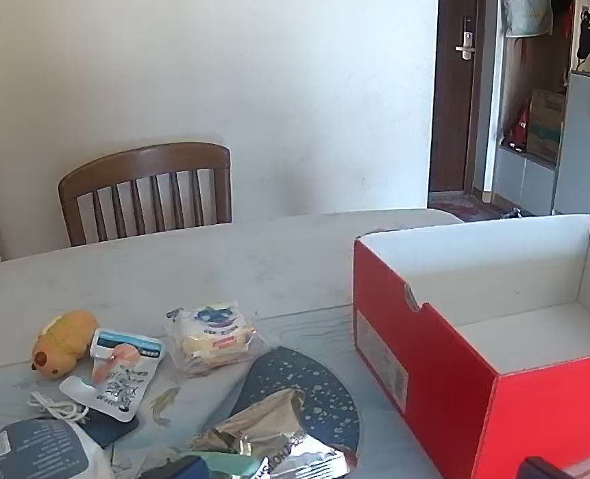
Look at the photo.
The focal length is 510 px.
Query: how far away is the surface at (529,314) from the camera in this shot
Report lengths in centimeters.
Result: 50.1 cm.
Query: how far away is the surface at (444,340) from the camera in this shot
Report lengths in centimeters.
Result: 29.3 cm.
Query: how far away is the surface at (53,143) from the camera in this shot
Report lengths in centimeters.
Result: 126.0 cm.
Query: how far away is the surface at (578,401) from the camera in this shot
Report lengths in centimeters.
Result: 26.7 cm.
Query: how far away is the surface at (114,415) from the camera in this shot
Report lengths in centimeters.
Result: 37.3 cm.
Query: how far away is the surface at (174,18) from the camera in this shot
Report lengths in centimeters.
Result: 121.7 cm.
